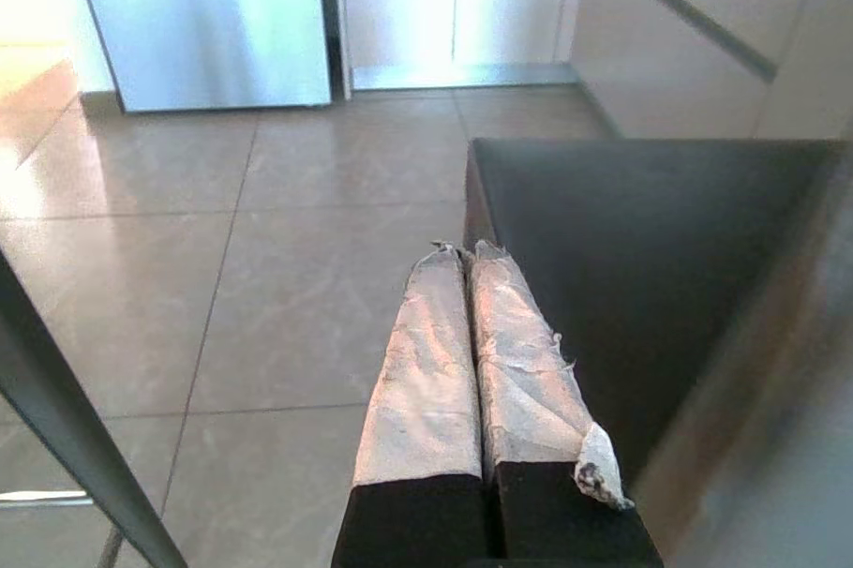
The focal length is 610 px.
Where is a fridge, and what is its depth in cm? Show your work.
Position in the image: (211, 27)
Endpoints: (98, 35), (341, 28)
Span in the image = sqrt((341 - 98)**2 + (35 - 28)**2) = 243 px
Physical span ~ 66.5 cm
Depth = focal length * physical span / span in the image = 610 * 66.5 / 243 = 166.9 cm
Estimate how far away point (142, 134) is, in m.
1.696
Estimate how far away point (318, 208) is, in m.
1.435
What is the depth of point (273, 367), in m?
1.056
